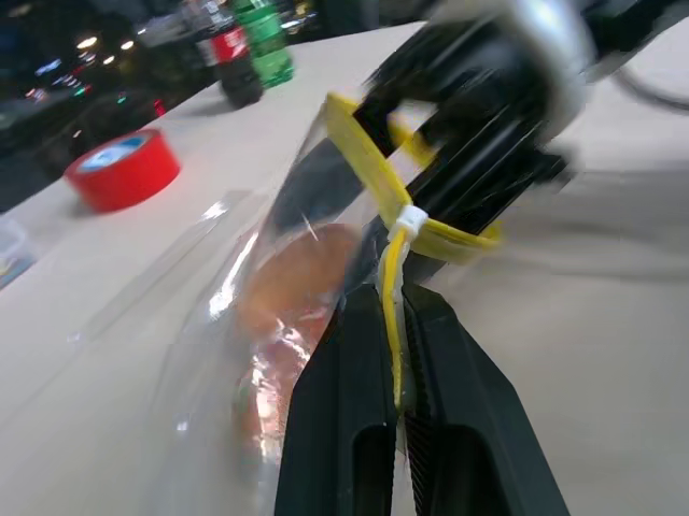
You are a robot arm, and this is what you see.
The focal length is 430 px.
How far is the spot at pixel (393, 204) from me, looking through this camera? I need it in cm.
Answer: 10.0 cm from the camera.
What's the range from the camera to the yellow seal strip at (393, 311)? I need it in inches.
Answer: The camera is 3.2 in from the yellow seal strip at (393, 311).
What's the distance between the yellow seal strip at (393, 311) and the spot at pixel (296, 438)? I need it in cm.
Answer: About 3.1 cm.
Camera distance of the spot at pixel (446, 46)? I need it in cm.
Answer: 11.7 cm.
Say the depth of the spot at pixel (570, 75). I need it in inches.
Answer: The depth is 4.4 in.
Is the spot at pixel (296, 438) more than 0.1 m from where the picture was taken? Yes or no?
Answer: no
